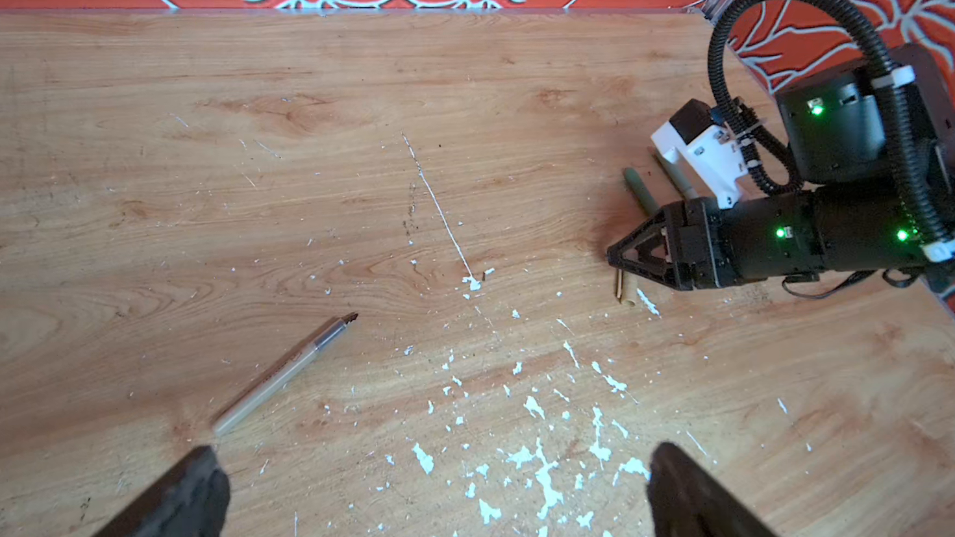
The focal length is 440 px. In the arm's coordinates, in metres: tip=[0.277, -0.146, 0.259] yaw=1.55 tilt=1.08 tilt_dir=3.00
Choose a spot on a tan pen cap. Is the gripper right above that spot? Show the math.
Tan pen cap: pixel (624, 292)
Going straight down, the gripper lands at: (354, 514)
Error right in the picture ≈ 0.245 m
Error up in the picture ≈ 0.171 m
Picture right, in the arm's axes = (cos(yaw), sin(yaw)) = (cos(1.55), sin(1.55)) = (0.021, 1.000)
Picture up, in the arm's axes = (-sin(yaw), cos(yaw)) = (-1.000, 0.021)
Move = error right * picture right + error up * picture up = 0.245 * (0.021, 1.000) + 0.171 * (-1.000, 0.021) = (-0.166, 0.249) m
Goal = tip + move = (0.277, -0.146) + (-0.166, 0.249) = (0.111, 0.103) m
Distance to move = sqrt((-0.166)^2 + 0.249^2) = 0.299 m
Lined up (within 0.02 m)? 0.299 >= 0.02, so no
